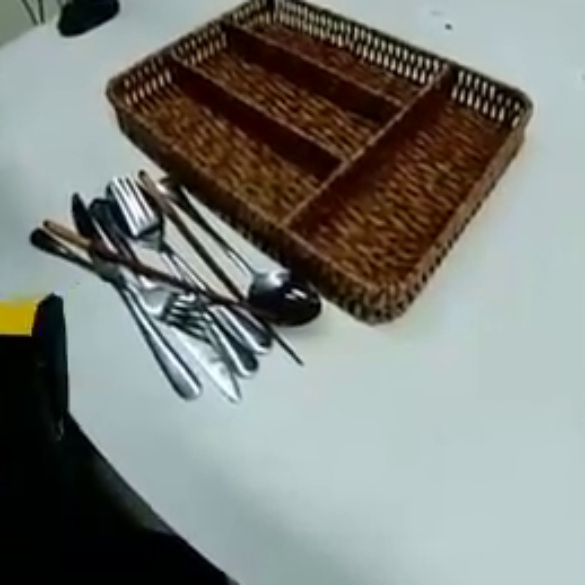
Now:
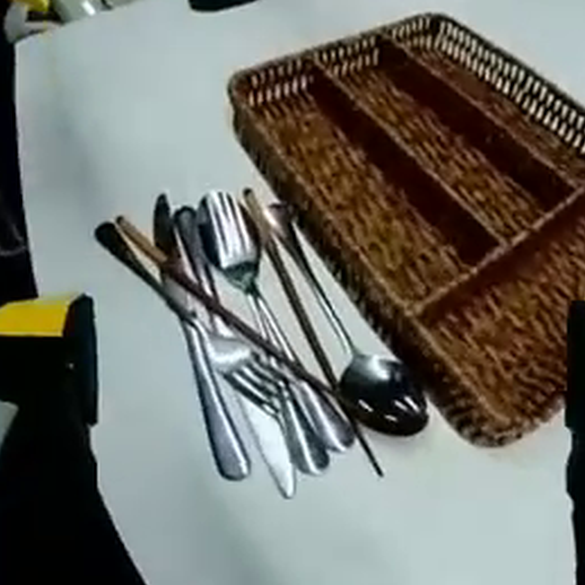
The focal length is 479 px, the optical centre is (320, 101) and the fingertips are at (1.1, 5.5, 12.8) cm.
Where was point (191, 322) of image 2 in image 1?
[125, 287]
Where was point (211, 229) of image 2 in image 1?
[118, 209]
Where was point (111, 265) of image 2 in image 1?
[50, 261]
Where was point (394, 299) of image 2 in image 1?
[269, 220]
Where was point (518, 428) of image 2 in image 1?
[399, 302]
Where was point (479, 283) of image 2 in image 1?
[336, 196]
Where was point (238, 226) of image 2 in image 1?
[139, 201]
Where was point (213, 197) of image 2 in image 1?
[115, 184]
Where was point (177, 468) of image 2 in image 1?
[146, 403]
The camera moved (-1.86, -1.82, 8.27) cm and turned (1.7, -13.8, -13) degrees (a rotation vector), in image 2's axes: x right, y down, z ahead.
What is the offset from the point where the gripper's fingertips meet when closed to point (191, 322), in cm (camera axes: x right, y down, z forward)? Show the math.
Same point in image 1: (125, 287)
Lens distortion: too large to triangulate
Estimated depth ≈ 27.4 cm
Right of the camera ≈ -8.2 cm
Down from the camera ≈ 14.1 cm
Offset = (right, down, depth) − fingertips = (-8.2, 14.1, 27.4) − (1.1, 5.5, 12.8) = (-9.3, 8.6, 14.6) cm
Between the fingers? no
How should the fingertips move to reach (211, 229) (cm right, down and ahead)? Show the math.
Same point in image 1: (118, 209)
Lens distortion: noticeable, but triangulation still works here
Corrected for the turn = (118, 209) rotated by (-1.7, 13.8, 13) degrees = (223, 183)
Shift in y = 183 − 229 = -46 px
Pixels from centre = 183 − 101 = 82 px
Depth = (focal length × move down − pixels from centre × move ahead) / shift = (479 × (-1.82) − 82 × 8.27) / (-46) = (-871.78 − 678.14) / (-46) = -1549.92 / (-46) = 33.7 cm
Right of the camera ≈ -8.0 cm
Down from the camera ≈ 9.4 cm
Offset = (right, down, depth) − fingertips = (-8.0, 9.4, 33.7) − (1.1, 5.5, 12.8) = (-9.1, 3.9, 20.9) cm
Between the fingers? no
